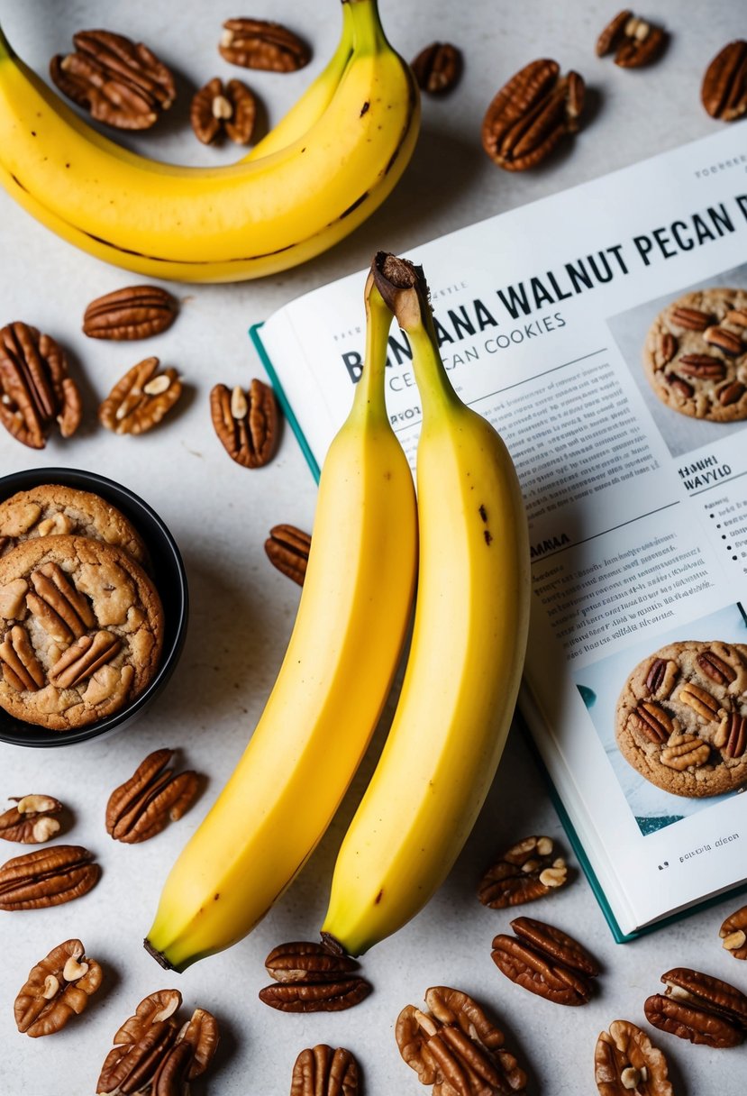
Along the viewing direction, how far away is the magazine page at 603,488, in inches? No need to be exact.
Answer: About 18 inches.
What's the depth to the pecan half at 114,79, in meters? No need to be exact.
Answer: The camera is 0.47 meters from the pecan half at 114,79.
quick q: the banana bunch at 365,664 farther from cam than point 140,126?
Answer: No.
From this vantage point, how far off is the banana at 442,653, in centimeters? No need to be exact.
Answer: The depth is 39 centimeters.
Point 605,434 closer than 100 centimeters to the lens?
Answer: Yes.
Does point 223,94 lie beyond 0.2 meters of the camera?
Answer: Yes.
